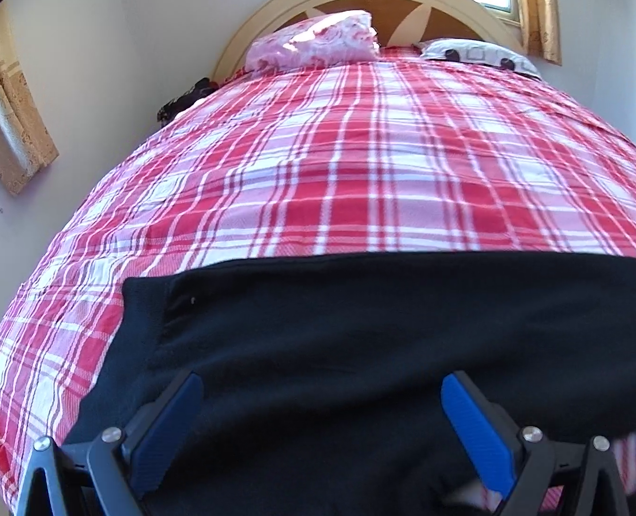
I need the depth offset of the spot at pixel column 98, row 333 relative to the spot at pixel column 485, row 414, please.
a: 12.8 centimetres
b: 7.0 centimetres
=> a
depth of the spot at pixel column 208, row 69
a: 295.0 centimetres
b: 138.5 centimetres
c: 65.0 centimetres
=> b
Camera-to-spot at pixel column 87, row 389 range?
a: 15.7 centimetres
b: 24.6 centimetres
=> a
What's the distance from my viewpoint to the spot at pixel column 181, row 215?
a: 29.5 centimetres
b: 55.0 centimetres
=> a
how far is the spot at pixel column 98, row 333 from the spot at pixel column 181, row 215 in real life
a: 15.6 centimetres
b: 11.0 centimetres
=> a
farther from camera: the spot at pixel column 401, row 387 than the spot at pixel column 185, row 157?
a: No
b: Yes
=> a
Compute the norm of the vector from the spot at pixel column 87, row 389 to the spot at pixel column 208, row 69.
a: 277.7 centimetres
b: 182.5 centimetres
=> b
